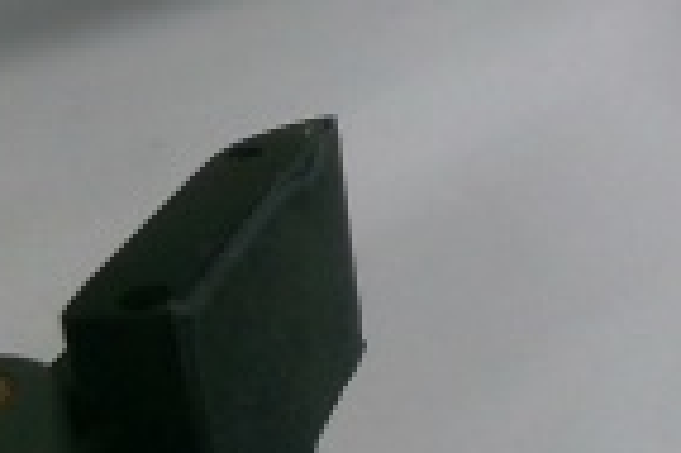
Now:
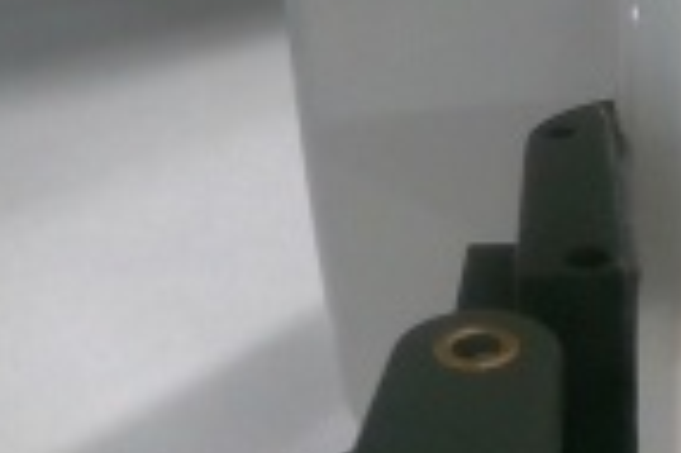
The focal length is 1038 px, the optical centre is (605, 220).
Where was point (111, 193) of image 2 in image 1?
out of view
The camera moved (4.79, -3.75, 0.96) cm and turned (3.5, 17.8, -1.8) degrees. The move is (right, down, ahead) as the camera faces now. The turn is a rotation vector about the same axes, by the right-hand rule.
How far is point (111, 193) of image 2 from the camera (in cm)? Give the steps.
In image 1: out of view, so can't triangulate
Depth: about 23.8 cm
